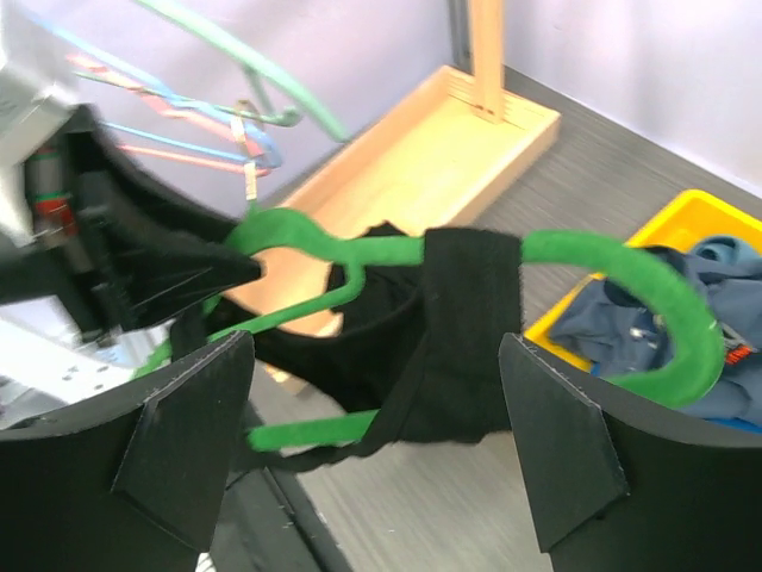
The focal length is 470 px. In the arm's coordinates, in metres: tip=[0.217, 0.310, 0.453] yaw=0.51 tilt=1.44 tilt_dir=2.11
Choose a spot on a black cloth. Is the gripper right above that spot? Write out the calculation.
Black cloth: pixel (424, 384)
Spot straight below the gripper: (397, 385)
Gap right in the image ~ 0.011 m
Gap up in the image ~ -0.001 m
Image right, in the arm's axes = (cos(yaw), sin(yaw)) = (cos(0.51), sin(0.51)) = (0.873, 0.488)
Image up, in the arm's axes = (-sin(yaw), cos(yaw)) = (-0.488, 0.873)
Move = gap right * image right + gap up * image up = 0.011 * (0.873, 0.488) + (-0.001) * (-0.488, 0.873) = (0.010, 0.004) m
Target = tip + move = (0.217, 0.310) + (0.010, 0.004) = (0.227, 0.314) m
Length of the move = sqrt(0.010**2 + 0.004**2) = 0.011 m
Lined up (within 0.02 m)? 0.011 < 0.02, so yes
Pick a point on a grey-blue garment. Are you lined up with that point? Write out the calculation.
Grey-blue garment: pixel (612, 333)
Spot straight below the gripper: (397, 385)
Gap right in the image ~ 0.179 m
Gap up in the image ~ 0.161 m
Image right, in the arm's axes = (cos(yaw), sin(yaw)) = (cos(0.51), sin(0.51)) = (0.873, 0.488)
Image up, in the arm's axes = (-sin(yaw), cos(yaw)) = (-0.488, 0.873)
Move = gap right * image right + gap up * image up = 0.179 * (0.873, 0.488) + 0.161 * (-0.488, 0.873) = (0.078, 0.228) m
Target = tip + move = (0.217, 0.310) + (0.078, 0.228) = (0.295, 0.538) m
Length of the move = sqrt(0.078**2 + 0.228**2) = 0.241 m
Lined up (within 0.02 m)? 0.241 >= 0.02, so no
